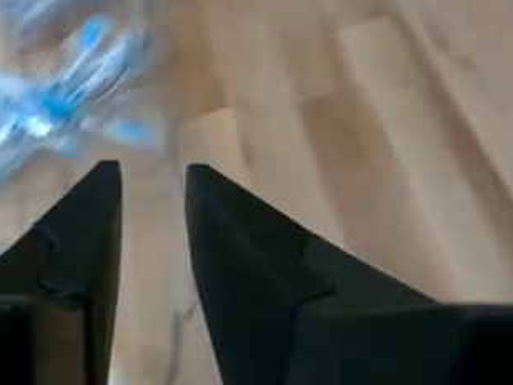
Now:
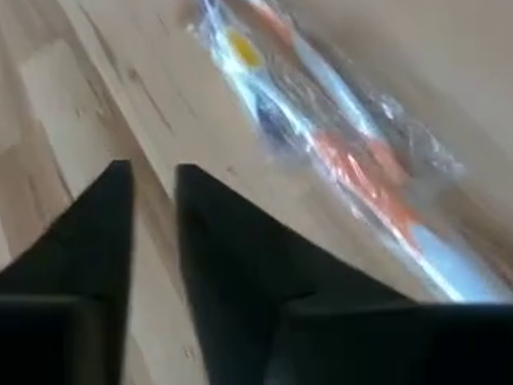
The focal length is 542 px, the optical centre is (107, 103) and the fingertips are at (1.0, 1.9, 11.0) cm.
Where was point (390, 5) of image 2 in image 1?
out of view
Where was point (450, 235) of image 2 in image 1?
out of view
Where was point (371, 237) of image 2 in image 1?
out of view
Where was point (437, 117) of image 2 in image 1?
out of view
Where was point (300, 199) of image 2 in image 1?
out of view
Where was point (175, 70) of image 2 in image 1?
out of view
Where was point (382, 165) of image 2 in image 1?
out of view
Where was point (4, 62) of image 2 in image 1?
[321, 24]
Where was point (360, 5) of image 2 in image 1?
out of view
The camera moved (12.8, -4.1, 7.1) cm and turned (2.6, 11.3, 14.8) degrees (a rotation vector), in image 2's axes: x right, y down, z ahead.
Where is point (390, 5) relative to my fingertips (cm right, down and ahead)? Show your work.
In image 1: out of view, so can't triangulate
Estimated depth ≈ 24.8 cm
Right of the camera ≈ 13.1 cm
Down from the camera ≈ -4.5 cm
From the fingertips = (right, down, depth) - fingertips = (13.1, -4.5, 24.8) - (1.0, 1.9, 11.0) = (12.1, -6.4, 13.8) cm
Between the fingers? no
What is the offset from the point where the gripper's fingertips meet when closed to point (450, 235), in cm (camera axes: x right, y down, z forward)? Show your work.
In image 1: out of view, so can't triangulate
Estimated depth ≈ 19.1 cm
Right of the camera = (x - centre x) * depth / focal length = (450 - 107) * 19.1 / 542 = 12.1 cm
Down from the camera = (y - centre y) * depth / focal length = (235 - 103) * 19.1 / 542 = 4.7 cm
From the fingertips = (right, down, depth) - fingertips = (12.1, 4.7, 19.1) - (1.0, 1.9, 11.0) = (11.1, 2.8, 8.1) cm
Between the fingers? no
